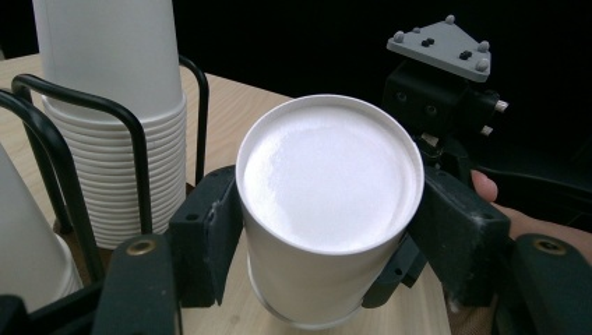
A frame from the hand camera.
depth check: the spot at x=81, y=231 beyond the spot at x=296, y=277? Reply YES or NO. YES
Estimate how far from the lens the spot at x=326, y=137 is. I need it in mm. The camera is 92 mm from the spot at x=326, y=137.
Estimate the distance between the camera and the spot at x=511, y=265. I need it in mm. The camera is 63 mm from the spot at x=511, y=265.
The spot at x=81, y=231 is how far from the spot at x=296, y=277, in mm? About 109 mm apart.
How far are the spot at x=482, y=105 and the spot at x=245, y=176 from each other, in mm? My estimate is 163 mm.
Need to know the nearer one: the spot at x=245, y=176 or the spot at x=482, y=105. The spot at x=245, y=176, by the look of it.
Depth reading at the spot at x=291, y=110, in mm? About 95 mm.
